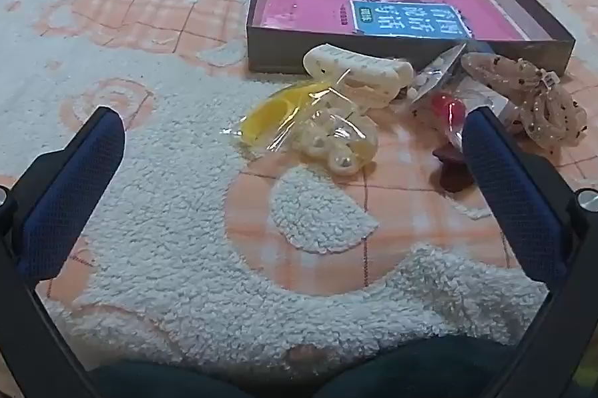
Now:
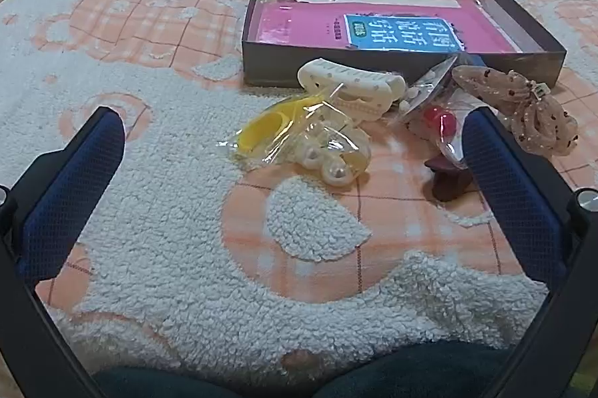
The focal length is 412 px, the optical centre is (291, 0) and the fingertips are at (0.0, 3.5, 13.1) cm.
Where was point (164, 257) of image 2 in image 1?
[166, 248]
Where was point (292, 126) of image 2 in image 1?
[298, 113]
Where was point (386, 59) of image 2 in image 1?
[393, 45]
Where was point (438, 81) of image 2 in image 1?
[447, 68]
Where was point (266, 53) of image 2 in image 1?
[271, 39]
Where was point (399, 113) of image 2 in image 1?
[407, 101]
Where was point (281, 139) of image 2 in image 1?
[287, 126]
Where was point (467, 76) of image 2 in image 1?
[476, 63]
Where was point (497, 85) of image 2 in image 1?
[506, 73]
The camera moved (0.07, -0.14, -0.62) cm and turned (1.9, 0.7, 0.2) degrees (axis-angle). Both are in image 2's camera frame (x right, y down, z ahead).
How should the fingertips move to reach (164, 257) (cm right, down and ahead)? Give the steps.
In image 1: (166, 248)
Lens distortion: too large to triangulate
Estimated depth ≈ 17.4 cm
Right of the camera ≈ -6.5 cm
Down from the camera ≈ 13.2 cm
Offset = (right, down, depth) − fingertips = (-6.5, 13.2, 17.4) − (0.0, 3.5, 13.1) = (-6.5, 9.7, 4.3) cm
Would the fingertips close on that exact spot? no
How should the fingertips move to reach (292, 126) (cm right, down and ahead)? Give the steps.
In image 1: (298, 113)
Lens distortion: small
Corrected for the turn = (298, 113) rotated by (-1.9, -0.7, -0.2) degrees = (293, 128)
Shift in y = 128 − 126 = 2 px, too small to triangulate
Estimated depth ≈ 25.0 cm
Right of the camera ≈ 0.1 cm
Down from the camera ≈ 7.9 cm
Offset = (right, down, depth) − fingertips = (0.1, 7.9, 25.0) − (0.0, 3.5, 13.1) = (0.1, 4.4, 11.9) cm
Would the fingertips close on that exact spot? no
